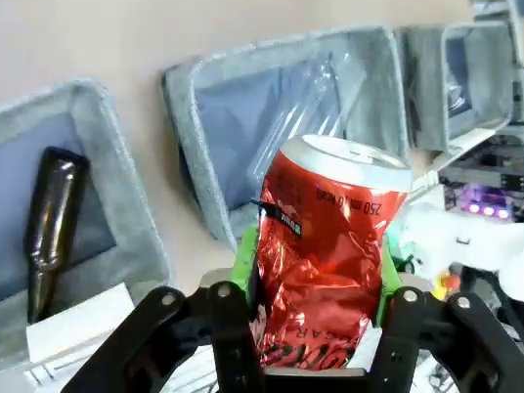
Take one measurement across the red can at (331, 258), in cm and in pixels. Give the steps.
Actual size ≈ 4.3 cm
Opposite edges: (258, 242), (380, 270)
Size in pixels = √((380 - 258)² + (270 - 242)²) = 125 px
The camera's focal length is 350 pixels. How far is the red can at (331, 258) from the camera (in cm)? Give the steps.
Distance from the camera = focal length × actual size / size in pixels = 350 × 4.3 / 125 = 12.0 cm
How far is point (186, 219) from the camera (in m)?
0.413
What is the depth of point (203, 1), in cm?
39.3
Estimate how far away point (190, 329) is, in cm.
9.9
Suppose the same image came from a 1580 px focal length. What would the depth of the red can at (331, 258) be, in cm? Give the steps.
Distance from the camera = focal length × actual size / size in pixels = 1580 × 4.3 / 125 = 54.4 cm
